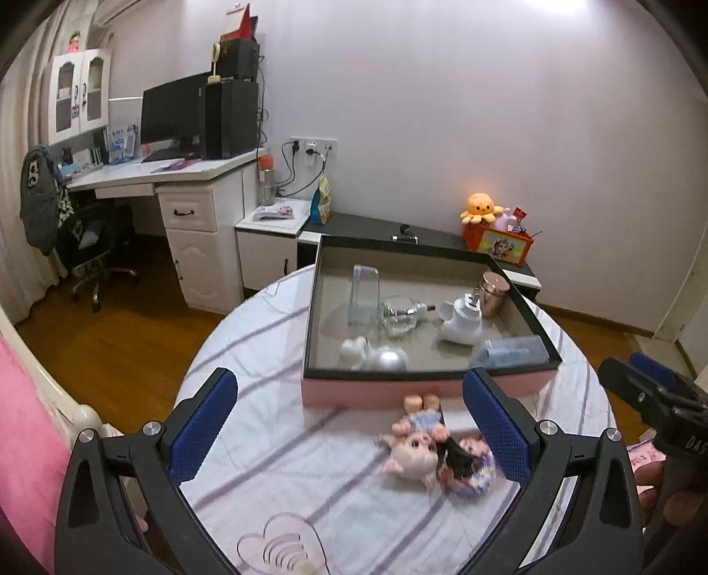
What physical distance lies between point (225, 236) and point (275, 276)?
314mm

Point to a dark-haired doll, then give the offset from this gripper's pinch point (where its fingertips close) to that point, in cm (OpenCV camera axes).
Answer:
(460, 469), offset (8.9, 10.5, 3.8)

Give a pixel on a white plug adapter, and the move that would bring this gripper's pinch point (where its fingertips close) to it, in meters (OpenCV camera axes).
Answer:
(460, 320), offset (0.131, -0.001, 0.166)

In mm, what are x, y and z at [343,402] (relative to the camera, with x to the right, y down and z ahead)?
(-4, 102, 235)

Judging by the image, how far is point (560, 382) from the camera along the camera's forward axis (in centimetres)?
26.9

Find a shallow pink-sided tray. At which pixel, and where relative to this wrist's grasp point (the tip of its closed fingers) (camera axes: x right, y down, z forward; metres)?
[398,391], offset (0.044, 0.052, 0.094)

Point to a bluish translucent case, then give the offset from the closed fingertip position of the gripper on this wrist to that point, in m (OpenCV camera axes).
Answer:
(508, 351), offset (0.162, 0.025, 0.105)

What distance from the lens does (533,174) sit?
110.7 cm

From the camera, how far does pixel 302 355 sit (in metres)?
0.28

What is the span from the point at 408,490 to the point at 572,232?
69.81 inches

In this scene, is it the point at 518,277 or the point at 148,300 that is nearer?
the point at 518,277

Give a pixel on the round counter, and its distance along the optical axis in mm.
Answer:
(248,354), 275 mm

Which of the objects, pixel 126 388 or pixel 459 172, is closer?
pixel 126 388

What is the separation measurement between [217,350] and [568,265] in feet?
6.33

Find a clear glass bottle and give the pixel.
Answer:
(400, 316)

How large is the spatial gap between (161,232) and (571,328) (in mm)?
3101

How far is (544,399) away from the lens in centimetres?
25.1

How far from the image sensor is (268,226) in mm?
1143

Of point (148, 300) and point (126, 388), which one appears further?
point (148, 300)

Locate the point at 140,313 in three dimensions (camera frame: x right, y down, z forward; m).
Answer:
(-1.145, 0.123, 1.184)

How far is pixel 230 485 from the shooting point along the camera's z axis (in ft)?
0.53

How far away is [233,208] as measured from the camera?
1088mm

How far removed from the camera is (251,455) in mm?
188
